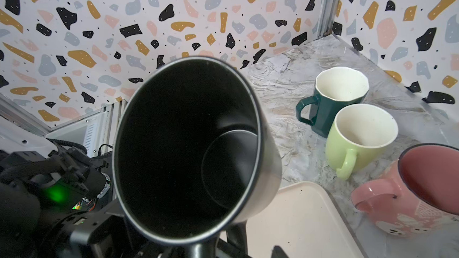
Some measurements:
Q1. Straight-line from the fingertips, is the pink mug at (x=419, y=184) further than 50 cm away?
A1. no

Q2. Determine whether the light green mug at (x=364, y=131) must be displaced right or left in the image frame to align with the gripper.
A2. left

Q3. Which way along the left-right axis of the frame is the dark green mug at (x=340, y=83) from the hand?
A3. right

Q4. Considering only the image's vertical axis, to reach the pink mug at (x=419, y=184), which way does the light green mug at (x=364, y=131) need to move?
A4. down

Q5. Retreating from the dark green mug at (x=340, y=83): gripper down or up in the image?
A5. down

